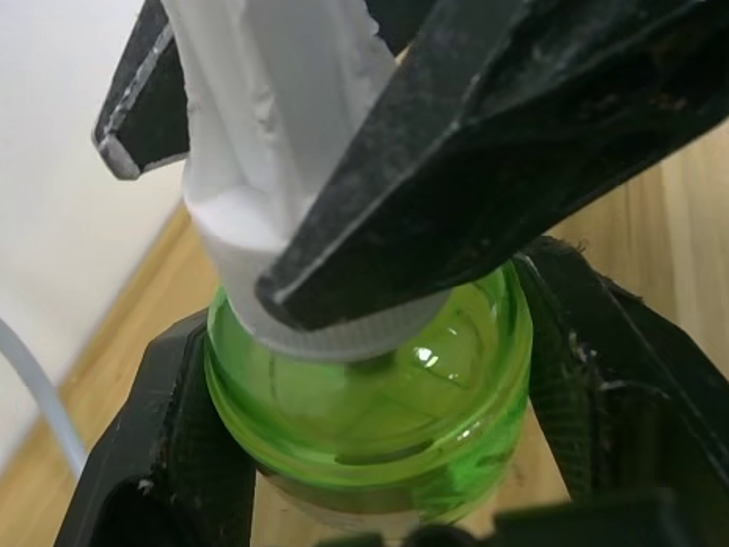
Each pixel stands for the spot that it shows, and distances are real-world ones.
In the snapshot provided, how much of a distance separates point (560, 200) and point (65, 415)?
0.205 metres

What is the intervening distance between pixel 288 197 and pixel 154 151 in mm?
22

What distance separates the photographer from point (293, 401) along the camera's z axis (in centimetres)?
7.1

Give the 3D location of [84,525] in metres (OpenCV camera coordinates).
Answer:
(-0.028, 0.025, 0.059)

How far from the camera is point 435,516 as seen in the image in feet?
0.255

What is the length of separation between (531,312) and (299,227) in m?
0.035

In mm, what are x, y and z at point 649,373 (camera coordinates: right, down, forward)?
(29, 10, 65)

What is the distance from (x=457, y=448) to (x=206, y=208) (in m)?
0.038

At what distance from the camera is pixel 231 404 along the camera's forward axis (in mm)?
74

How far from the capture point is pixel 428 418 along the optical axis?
0.070 metres

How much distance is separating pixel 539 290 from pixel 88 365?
0.219 m

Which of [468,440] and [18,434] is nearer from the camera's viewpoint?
[468,440]

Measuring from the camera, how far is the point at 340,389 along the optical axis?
7.0 centimetres

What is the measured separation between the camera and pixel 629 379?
0.064m

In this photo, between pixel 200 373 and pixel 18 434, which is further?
pixel 18 434

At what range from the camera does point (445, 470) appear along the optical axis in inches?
2.80

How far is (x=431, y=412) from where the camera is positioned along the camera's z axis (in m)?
0.070

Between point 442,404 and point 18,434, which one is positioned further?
point 18,434

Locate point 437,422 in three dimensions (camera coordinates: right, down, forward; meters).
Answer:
(0.008, 0.016, 0.070)

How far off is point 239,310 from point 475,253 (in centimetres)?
2.5

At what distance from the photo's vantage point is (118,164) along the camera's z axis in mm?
71
